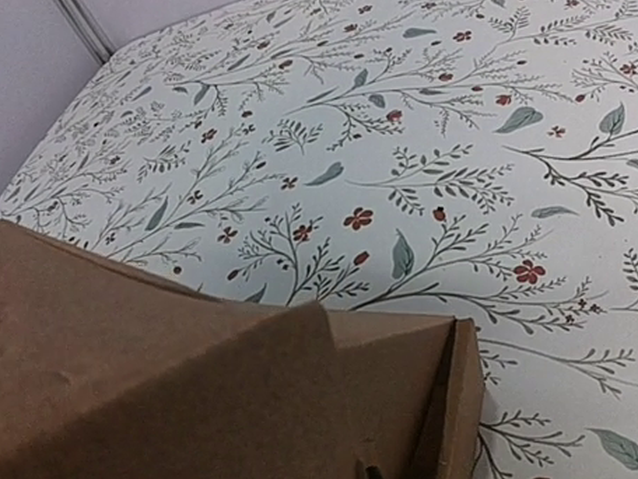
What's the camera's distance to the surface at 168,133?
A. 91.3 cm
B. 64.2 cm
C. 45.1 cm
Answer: C.
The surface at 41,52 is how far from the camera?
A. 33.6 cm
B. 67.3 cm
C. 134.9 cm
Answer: B.
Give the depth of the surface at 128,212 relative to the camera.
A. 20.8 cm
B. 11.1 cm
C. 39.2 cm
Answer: C.
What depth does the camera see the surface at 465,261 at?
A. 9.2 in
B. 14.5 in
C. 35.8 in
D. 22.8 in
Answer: A.
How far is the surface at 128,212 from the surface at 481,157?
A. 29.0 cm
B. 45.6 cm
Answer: A.
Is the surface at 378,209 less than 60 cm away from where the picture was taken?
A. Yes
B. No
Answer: A.
